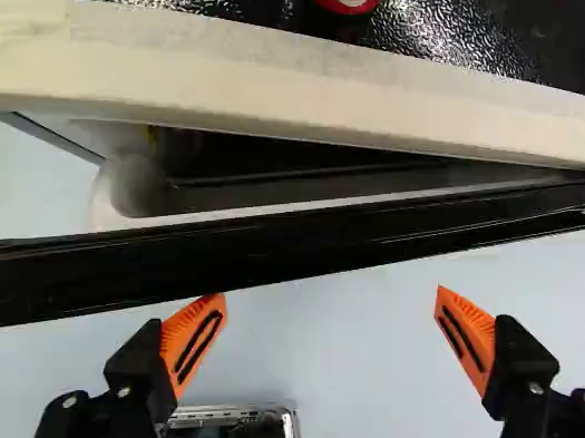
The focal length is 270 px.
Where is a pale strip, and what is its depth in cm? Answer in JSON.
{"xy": [76, 58], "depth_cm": 11.9}
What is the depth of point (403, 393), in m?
1.018
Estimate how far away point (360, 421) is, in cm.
97.6
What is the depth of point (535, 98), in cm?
18.1
